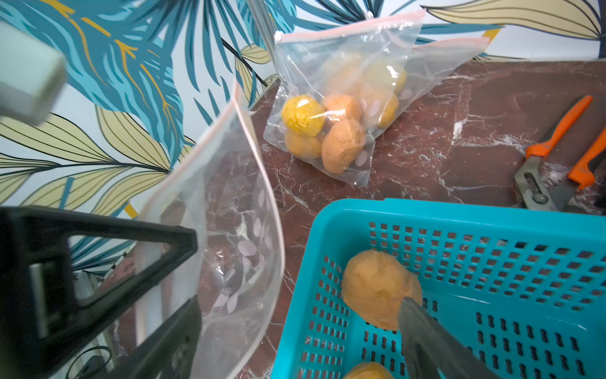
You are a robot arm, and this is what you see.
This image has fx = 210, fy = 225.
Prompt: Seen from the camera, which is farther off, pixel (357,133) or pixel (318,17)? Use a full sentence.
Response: Comparing pixel (318,17) and pixel (357,133), the more distant object is pixel (318,17).

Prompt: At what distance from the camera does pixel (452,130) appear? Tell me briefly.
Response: The depth of pixel (452,130) is 32.9 cm.

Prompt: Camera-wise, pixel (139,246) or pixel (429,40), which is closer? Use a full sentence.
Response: Of pixel (429,40) and pixel (139,246), the one nearer the lens is pixel (139,246).

